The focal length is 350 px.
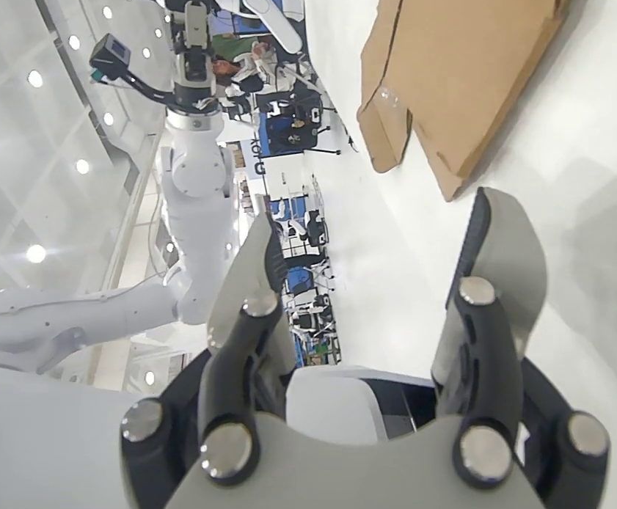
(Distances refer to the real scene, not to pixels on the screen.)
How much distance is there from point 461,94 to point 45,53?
22.132 feet

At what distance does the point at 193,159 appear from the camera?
20.37 inches

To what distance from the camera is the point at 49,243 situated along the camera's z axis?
5.13m

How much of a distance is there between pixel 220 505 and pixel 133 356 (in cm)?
565.8

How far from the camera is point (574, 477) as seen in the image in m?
0.06

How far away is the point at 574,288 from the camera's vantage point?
0.378 feet

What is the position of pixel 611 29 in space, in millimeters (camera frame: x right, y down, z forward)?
(85, -62, 80)

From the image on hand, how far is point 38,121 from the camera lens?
4.95m

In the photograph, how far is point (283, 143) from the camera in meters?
4.15

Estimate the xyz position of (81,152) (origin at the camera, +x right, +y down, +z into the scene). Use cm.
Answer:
(-352.2, -160.8, 570.9)

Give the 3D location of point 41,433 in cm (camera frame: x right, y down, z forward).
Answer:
(-29.0, 19.5, 42.3)

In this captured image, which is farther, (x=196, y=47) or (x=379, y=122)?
(x=196, y=47)

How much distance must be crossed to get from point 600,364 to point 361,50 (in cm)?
29.4

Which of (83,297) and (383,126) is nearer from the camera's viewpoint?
(383,126)

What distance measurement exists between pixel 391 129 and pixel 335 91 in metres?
0.21

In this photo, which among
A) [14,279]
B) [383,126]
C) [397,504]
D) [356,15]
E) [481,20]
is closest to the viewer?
[397,504]

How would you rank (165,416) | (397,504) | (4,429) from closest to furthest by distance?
1. (397,504)
2. (165,416)
3. (4,429)

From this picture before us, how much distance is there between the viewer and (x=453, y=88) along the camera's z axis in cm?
15.6

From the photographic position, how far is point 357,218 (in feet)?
10.72

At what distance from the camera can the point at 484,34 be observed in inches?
5.00

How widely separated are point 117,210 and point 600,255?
712.9 centimetres

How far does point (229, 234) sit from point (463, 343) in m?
0.59

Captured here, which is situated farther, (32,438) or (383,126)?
(32,438)
